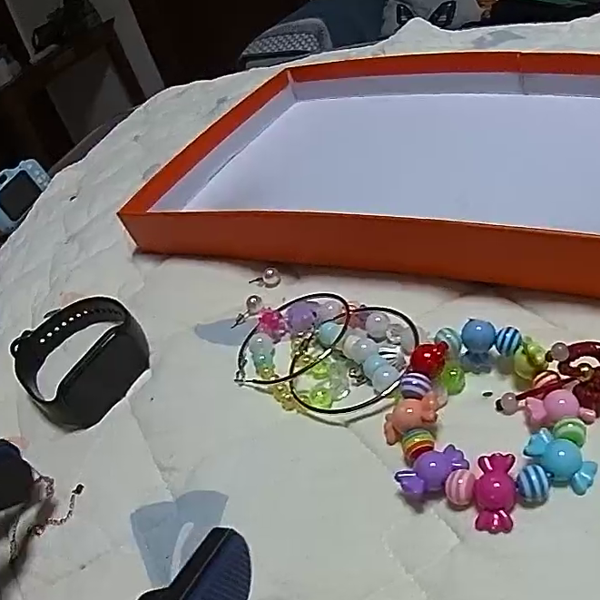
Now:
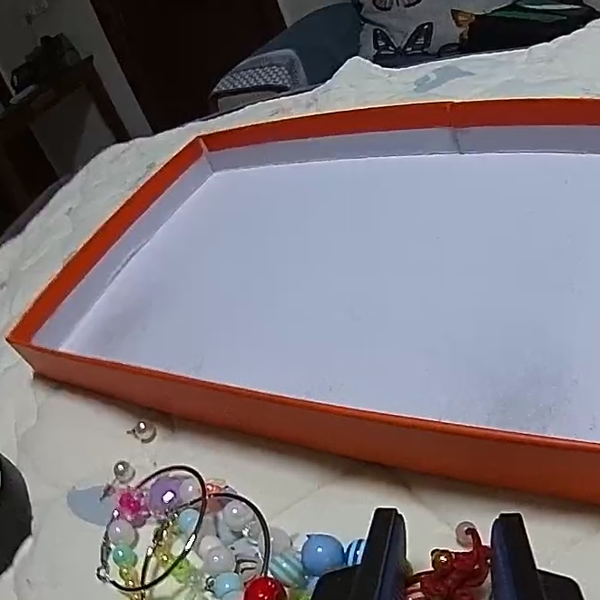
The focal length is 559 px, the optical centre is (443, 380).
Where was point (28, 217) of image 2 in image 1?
[84, 148]
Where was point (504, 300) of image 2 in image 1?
[576, 188]
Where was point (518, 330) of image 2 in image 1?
[589, 207]
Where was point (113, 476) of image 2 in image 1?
[244, 308]
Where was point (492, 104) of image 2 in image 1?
[555, 56]
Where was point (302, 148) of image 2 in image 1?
[385, 83]
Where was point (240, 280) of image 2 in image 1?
[346, 174]
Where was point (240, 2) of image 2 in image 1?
out of view
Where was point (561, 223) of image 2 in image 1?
out of view
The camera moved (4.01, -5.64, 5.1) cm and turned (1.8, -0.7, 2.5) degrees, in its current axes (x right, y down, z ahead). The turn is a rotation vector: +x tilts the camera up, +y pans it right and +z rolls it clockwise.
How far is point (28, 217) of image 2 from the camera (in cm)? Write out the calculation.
In image 1: (84, 148)
Lens distortion: too large to triangulate
Depth ≈ 50.6 cm
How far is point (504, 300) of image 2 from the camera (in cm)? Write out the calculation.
In image 1: (576, 188)
Lens distortion: too large to triangulate
Depth ≈ 19.7 cm
